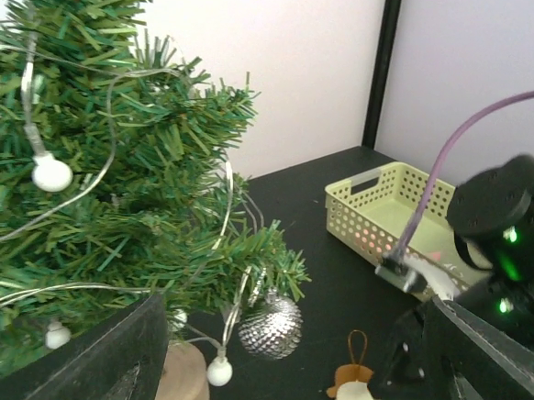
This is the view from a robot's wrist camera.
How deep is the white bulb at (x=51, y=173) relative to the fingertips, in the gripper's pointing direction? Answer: 3.1 inches.
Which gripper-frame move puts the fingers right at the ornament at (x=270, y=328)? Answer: 0.8 inches left; 4.7 inches down; 4.4 inches forward.
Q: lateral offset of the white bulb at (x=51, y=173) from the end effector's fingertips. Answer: 4.5 inches left.
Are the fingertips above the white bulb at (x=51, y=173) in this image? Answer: No.
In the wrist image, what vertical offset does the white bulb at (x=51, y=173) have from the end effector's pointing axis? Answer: 0.3 inches up.
